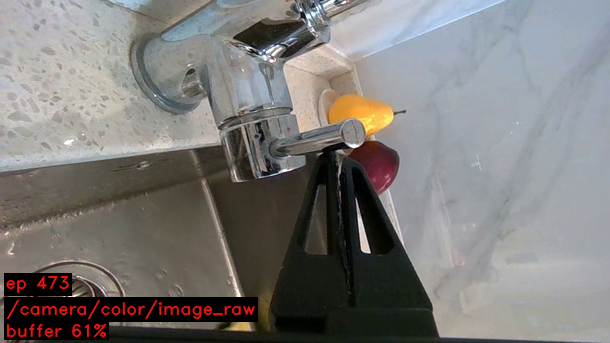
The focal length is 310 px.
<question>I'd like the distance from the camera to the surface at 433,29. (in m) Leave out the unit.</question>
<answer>0.485</answer>
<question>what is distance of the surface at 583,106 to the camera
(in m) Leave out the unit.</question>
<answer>0.427</answer>
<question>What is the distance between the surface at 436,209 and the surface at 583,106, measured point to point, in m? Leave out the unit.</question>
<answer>0.247</answer>
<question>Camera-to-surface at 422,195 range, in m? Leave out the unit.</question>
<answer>0.532</answer>
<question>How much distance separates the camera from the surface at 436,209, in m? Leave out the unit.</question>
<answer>0.526</answer>
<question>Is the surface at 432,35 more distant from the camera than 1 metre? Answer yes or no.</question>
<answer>No.</answer>
